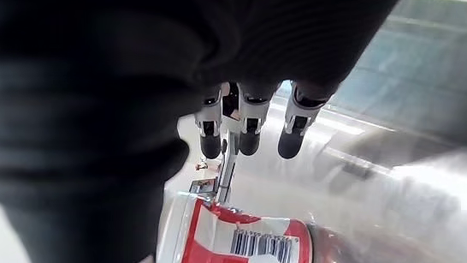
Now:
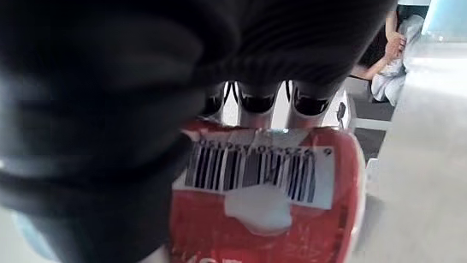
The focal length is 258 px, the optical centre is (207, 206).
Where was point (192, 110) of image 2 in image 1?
on the gripper
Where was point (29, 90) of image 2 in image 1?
on the gripper
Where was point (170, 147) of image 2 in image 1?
on the gripper
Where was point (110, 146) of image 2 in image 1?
on the gripper
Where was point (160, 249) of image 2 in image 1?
on the gripper
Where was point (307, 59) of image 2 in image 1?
on the gripper
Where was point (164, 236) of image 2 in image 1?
on the gripper
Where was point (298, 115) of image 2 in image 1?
on the gripper
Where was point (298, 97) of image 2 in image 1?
on the gripper
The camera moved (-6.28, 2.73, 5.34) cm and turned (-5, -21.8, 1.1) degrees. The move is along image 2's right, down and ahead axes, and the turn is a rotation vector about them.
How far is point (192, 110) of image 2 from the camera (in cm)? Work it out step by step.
Same point in image 1: it moves with the camera, so can't triangulate
Depth ≈ 5.9 cm
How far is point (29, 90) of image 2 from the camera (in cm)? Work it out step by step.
Same point in image 1: it moves with the camera, so can't triangulate
Depth ≈ 4.3 cm
